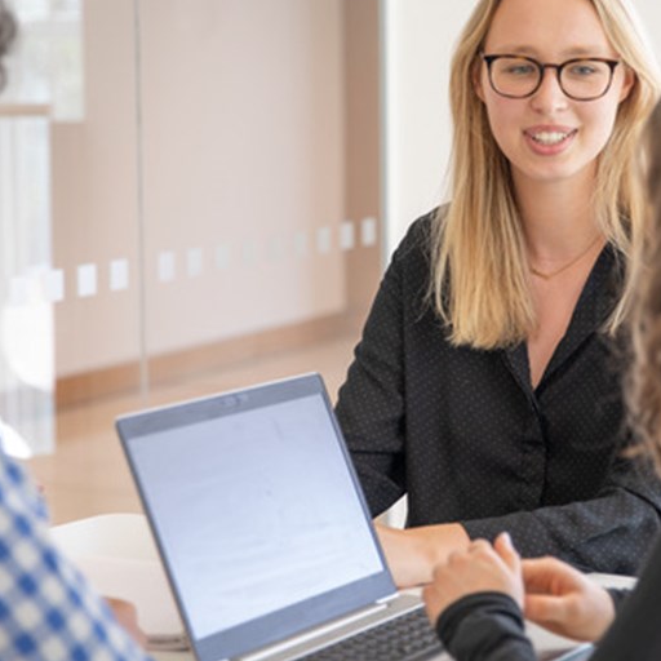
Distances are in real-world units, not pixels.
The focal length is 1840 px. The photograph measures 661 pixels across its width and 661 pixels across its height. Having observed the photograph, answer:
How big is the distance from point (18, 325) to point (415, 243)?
164cm

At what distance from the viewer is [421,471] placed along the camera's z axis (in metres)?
2.47

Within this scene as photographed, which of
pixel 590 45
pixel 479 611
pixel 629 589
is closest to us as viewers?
pixel 479 611

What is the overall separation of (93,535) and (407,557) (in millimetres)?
464

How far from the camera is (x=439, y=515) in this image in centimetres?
247

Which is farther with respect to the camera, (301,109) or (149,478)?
(301,109)

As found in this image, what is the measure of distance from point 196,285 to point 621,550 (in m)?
2.32

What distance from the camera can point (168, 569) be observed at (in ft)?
5.61

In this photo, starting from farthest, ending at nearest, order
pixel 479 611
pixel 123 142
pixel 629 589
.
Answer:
pixel 123 142
pixel 629 589
pixel 479 611

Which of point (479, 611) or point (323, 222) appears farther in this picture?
point (323, 222)

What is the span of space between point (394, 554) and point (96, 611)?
31.8 inches

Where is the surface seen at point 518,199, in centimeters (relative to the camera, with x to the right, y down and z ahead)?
(26, -18, 254)

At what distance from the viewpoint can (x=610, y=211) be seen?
2483 mm

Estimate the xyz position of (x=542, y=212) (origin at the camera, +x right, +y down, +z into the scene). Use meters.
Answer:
(0.29, -0.16, 2.50)

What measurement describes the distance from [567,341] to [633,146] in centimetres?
29

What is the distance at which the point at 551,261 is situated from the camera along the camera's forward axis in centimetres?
251

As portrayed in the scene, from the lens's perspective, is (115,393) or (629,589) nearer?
(629,589)

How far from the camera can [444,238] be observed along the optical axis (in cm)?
255

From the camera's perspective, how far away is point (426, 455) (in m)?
2.47

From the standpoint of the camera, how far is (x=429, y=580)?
2.06m

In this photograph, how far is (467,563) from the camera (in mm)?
1707

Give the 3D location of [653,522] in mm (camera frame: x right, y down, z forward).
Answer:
(398, 236, 2256)

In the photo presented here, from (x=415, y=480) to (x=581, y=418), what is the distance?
249 millimetres
